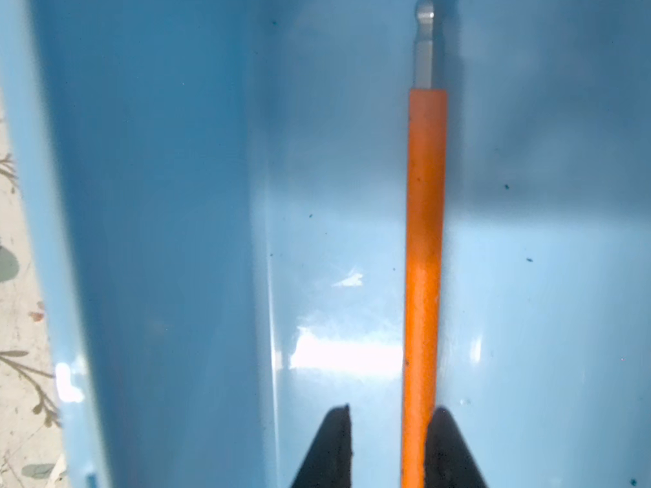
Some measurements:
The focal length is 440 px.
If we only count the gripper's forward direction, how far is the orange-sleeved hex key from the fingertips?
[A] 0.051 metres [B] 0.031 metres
[A]

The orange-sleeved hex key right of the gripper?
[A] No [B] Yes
[B]

